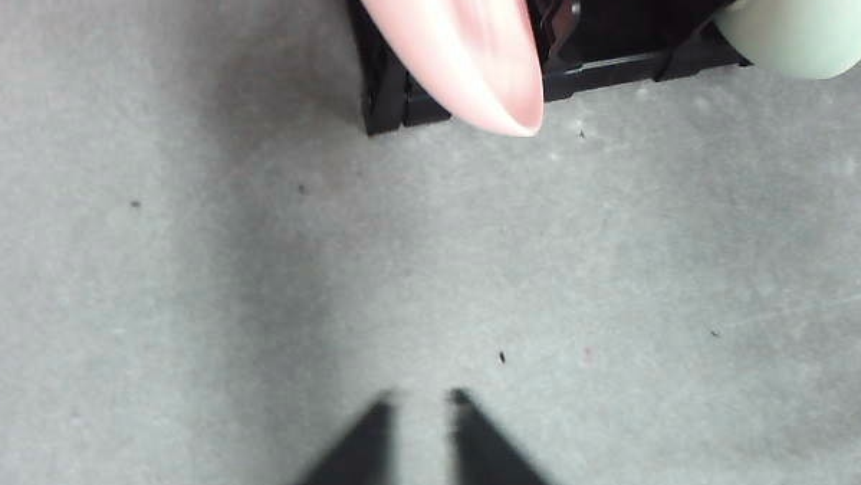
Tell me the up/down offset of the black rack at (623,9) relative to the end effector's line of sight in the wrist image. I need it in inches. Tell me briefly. It's 2.8 inches up.
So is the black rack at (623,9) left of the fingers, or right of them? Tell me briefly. That's right.
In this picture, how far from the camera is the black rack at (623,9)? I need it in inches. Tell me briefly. Approximately 13.5 inches.
